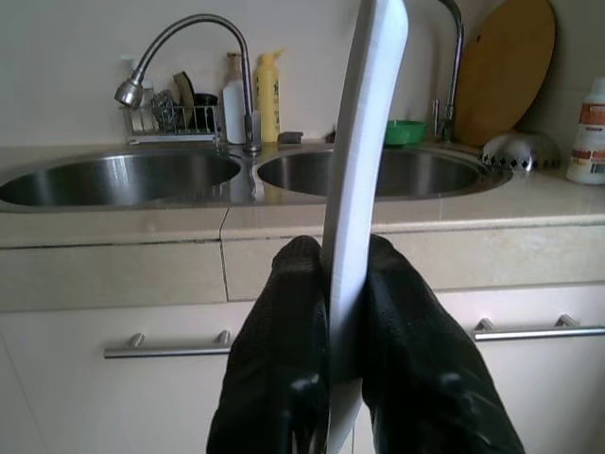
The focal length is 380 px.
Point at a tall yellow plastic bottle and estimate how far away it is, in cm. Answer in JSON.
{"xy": [266, 75], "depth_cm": 80.8}
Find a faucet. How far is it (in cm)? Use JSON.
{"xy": [129, 94], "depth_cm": 61.4}
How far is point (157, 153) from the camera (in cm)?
80.1
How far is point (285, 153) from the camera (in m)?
0.784
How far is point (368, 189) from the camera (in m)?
0.069
